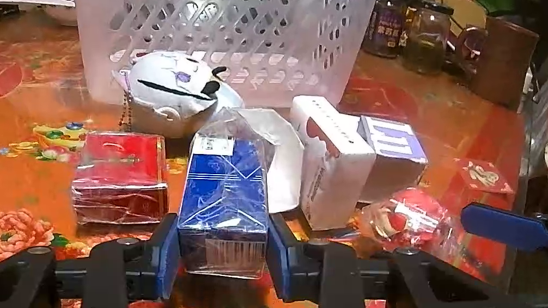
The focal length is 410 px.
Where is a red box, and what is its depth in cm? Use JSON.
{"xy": [120, 186], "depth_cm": 20.0}
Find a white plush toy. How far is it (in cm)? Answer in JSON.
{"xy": [174, 90], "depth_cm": 26.3}
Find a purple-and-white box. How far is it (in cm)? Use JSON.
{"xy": [401, 161], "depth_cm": 22.4}
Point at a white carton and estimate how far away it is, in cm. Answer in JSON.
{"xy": [338, 159], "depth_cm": 19.6}
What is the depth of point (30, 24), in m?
0.577
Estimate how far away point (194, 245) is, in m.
0.141
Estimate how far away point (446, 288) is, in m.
0.081
